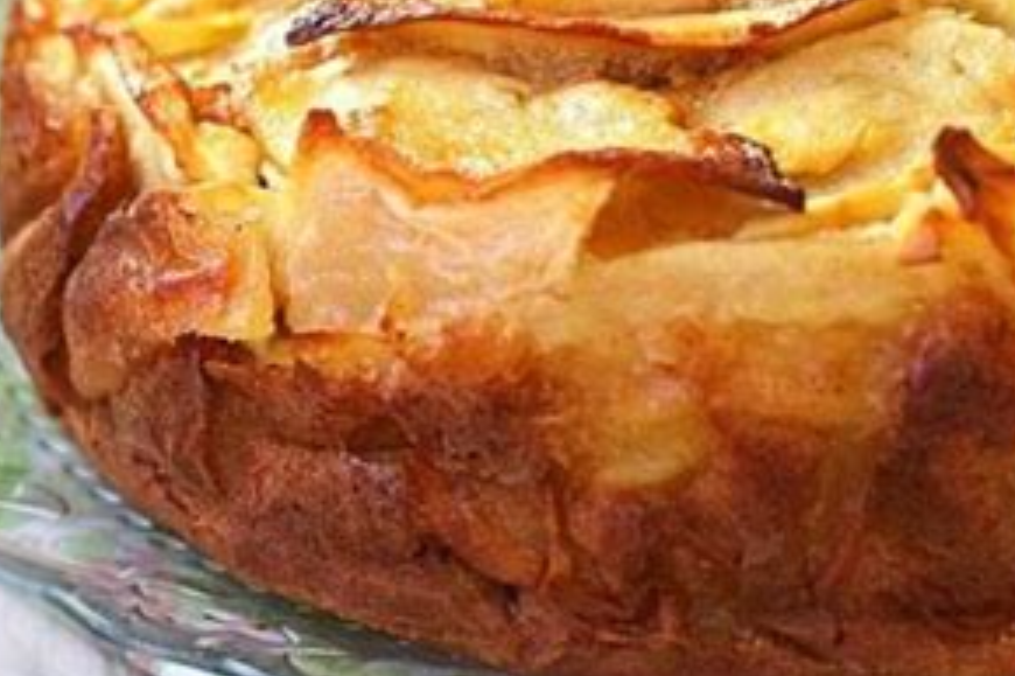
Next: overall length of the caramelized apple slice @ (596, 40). 0.067 m.
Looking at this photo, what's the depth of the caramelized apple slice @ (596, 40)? 0.529 m.
